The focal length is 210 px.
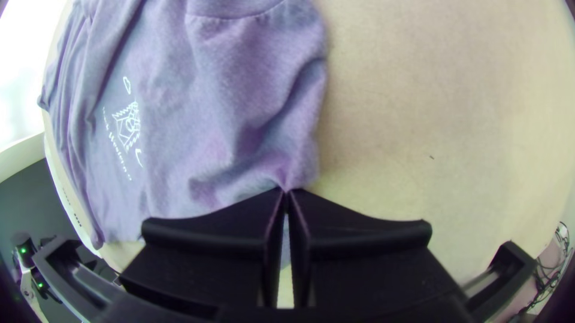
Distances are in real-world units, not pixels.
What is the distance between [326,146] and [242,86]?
5.5 centimetres

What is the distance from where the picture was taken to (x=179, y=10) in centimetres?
9.6

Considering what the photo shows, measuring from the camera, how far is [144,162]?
132mm

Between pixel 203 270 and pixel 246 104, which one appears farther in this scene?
pixel 246 104

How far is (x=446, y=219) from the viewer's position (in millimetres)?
106

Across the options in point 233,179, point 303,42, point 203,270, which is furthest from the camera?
point 233,179

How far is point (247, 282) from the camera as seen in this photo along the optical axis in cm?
3.2

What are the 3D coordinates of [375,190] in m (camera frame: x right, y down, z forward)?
(0.053, 0.032, 0.113)

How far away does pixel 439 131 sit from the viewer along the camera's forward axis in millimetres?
94

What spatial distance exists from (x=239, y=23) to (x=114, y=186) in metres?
0.237

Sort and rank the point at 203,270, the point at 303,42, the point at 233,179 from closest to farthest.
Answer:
the point at 203,270 < the point at 303,42 < the point at 233,179

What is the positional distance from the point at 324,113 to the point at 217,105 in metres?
0.055

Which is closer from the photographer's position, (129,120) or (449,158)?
(449,158)

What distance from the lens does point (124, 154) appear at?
15.6 cm

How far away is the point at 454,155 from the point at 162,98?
188 millimetres

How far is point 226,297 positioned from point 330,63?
0.103 m

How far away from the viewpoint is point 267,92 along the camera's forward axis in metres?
0.097

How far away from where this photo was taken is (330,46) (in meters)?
0.096

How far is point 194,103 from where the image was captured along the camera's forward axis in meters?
0.115

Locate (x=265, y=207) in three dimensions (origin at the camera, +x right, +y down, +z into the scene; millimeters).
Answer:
(-8, 24, 68)

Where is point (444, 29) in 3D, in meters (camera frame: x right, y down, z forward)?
(0.086, -0.060, 0.077)

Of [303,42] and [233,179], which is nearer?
[303,42]

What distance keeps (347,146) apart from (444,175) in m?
0.068
